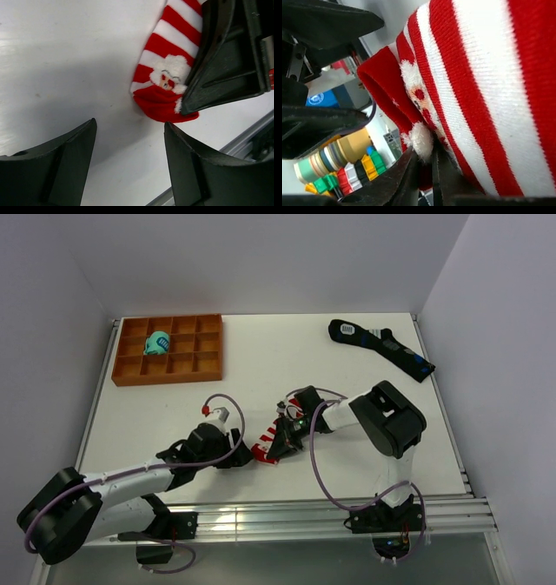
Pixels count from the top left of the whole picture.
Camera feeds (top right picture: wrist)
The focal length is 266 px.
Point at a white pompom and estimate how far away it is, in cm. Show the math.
Position in the image: (421, 141)
Edges: (412, 127), (431, 153)
Size in the image = sqrt((431 - 412)**2 + (153 - 127)**2) = 32 px
Real size ~ 1.6 cm
Distance from the camera = focal length * real size / size in the image = 266 * 1.6 / 32 = 13.3 cm
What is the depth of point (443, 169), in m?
0.103
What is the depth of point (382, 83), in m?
0.134
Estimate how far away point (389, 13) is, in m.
0.164
